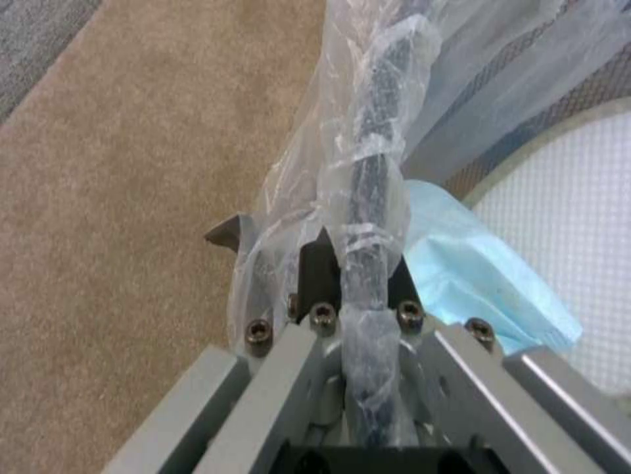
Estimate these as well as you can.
Please report the distance between the lens and the spot at 43,205. (Unit: millimetres) Digits only.
365
Determine whether the spot at 275,41 is located at a distance greater than 1000 millimeters from the camera. True or false?
false
Could you estimate how far the spot at 116,241 is from the camera? (Unit: millimetres) Digits only.
371
Estimate how far from the lens the spot at 86,422 is. (Unit: millimetres) Digits only.
301
As seen in the photo, which lies farther from the camera: the spot at 130,385 or the spot at 108,186?
spot at 108,186
